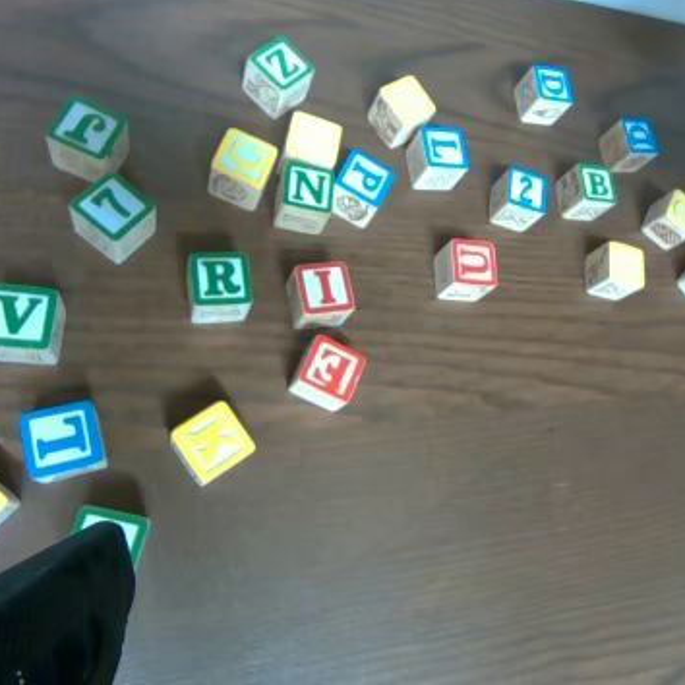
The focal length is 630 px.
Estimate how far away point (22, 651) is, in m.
0.071
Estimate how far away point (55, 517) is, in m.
0.299
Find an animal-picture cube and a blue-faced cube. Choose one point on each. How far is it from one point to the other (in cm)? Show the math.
Animal-picture cube: pixel (86, 140), depth ≈ 32.4 cm
Blue-faced cube: pixel (60, 430), depth ≈ 28.3 cm
Gap across the image ≈ 14.5 cm
Depth gap = 32.4 − 28.3 = 4.1 cm
Total distance = √(gap across the image² + depth gap²) = √(14.5² + 4.1²) = 15.1 cm
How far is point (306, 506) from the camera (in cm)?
34.5
